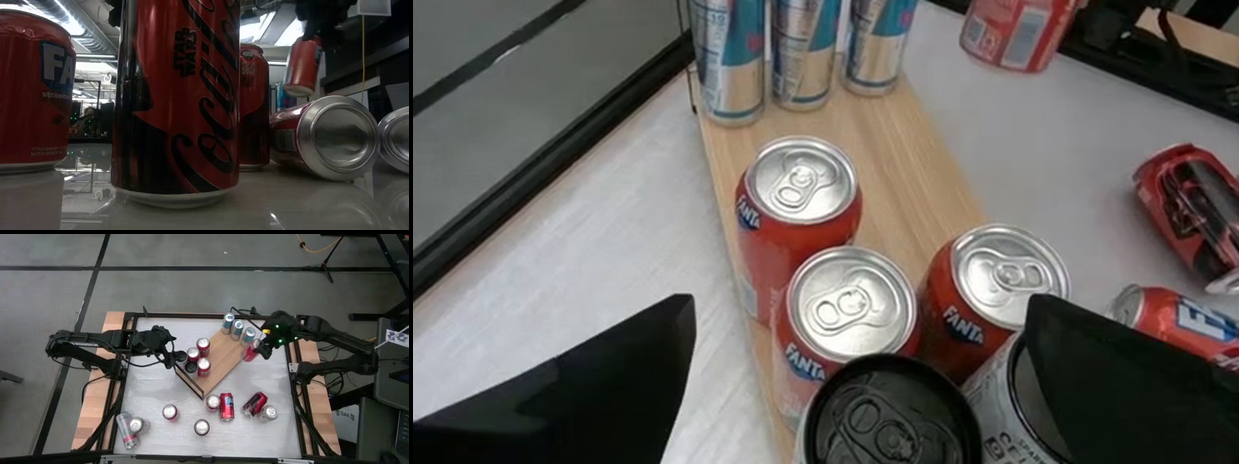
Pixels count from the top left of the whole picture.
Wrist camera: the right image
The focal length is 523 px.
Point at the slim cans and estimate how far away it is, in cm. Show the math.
Location: (807, 14)
Opposite edges: (772, 19), (838, 20)
Size in pixels = sqrt((838 - 772)^2 + (20 - 19)^2) = 66 px
Actual size ≈ 4.8 cm
Distance = focal length * actual size / size in pixels = 523 * 4.8 / 66 = 38.0 cm
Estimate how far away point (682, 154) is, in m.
0.47
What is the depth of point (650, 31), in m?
1.97
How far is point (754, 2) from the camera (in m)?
0.35
